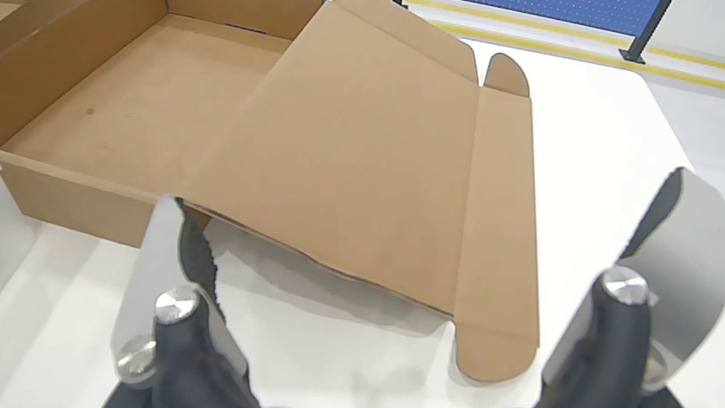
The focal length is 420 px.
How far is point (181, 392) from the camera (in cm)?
6.8
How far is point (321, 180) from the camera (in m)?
0.305
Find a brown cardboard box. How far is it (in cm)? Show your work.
Location: (342, 130)
Opposite edges: (26, 38), (535, 225)
Size in pixels = √((535 − 26)² + (225 − 38)²) = 542 px
Physical size ≈ 48.5 cm
Depth = focal length × physical size / size in pixels = 420 × 48.5 / 542 = 37.6 cm
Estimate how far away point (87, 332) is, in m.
0.255
